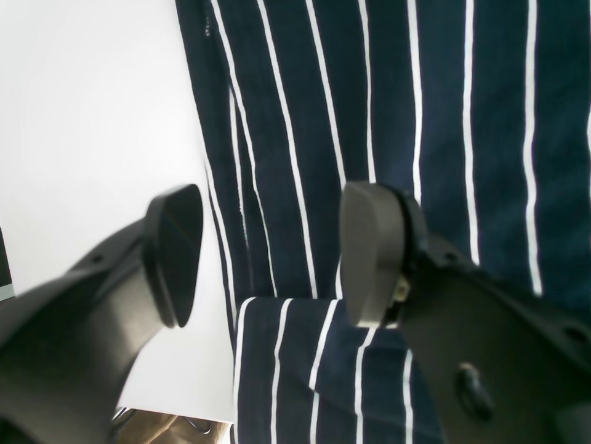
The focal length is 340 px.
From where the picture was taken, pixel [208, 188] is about 22 centimetres away.
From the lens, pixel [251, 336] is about 23 centimetres away.
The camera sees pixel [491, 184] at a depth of 18 centimetres.
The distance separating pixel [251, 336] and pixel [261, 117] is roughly 14 centimetres.
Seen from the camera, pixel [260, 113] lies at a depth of 21 centimetres.
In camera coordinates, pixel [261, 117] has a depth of 21 centimetres.
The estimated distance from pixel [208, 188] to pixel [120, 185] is 8 centimetres.
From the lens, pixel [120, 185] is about 25 centimetres away.
